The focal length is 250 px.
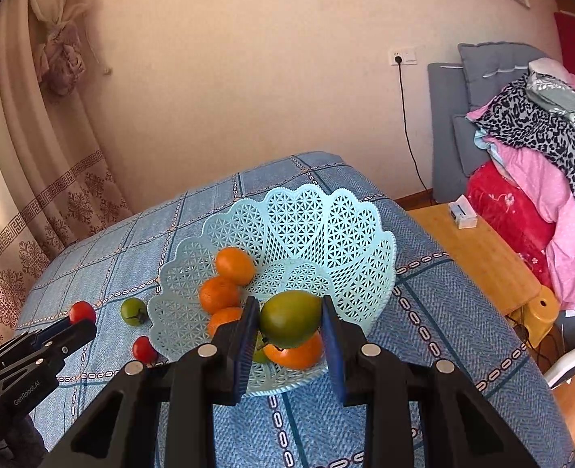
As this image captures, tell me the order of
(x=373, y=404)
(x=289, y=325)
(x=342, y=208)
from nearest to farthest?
(x=373, y=404)
(x=289, y=325)
(x=342, y=208)

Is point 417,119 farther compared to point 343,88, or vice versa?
point 417,119

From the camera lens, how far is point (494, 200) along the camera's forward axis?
866 millimetres

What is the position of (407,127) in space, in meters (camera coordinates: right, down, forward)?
(0.657, -0.590, 1.164)

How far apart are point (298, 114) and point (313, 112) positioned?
0.074 metres

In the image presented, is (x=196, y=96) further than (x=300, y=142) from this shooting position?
No

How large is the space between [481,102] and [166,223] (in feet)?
4.929

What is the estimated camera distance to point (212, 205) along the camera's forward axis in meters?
0.431

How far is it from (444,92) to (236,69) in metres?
1.072

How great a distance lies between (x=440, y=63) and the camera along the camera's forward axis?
0.914 m

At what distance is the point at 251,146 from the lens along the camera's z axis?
1.101 meters

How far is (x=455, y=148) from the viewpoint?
1065 mm

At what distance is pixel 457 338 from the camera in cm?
14.7

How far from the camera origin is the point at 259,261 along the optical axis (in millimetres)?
275

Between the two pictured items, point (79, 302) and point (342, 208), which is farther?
point (342, 208)

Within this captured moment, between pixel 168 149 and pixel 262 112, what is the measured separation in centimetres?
46.6

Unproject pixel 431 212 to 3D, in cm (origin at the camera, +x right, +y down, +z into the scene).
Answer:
(62.0, -9.7, 93.9)

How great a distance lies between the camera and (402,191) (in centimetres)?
139.4

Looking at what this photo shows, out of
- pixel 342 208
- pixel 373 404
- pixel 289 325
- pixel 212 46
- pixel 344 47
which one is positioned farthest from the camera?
pixel 344 47

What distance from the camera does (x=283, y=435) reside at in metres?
0.131

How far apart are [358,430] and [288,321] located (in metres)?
0.100

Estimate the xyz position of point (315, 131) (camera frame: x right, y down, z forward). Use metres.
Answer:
(0.134, -0.489, 1.114)

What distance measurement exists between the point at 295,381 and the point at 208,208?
1.194ft
